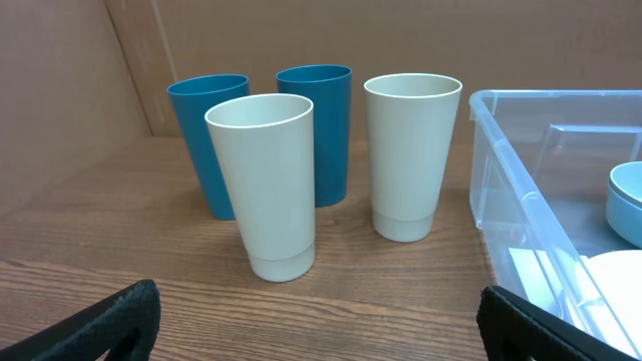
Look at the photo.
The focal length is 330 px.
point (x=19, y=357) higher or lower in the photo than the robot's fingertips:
lower
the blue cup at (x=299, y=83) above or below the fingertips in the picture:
above
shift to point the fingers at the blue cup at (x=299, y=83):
left 2.4 centimetres and up 1.3 centimetres
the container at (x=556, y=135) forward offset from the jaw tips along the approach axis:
29.1 centimetres
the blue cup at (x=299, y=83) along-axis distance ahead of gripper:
28.7 centimetres
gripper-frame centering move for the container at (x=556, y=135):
right 27.2 centimetres and down 4.5 centimetres
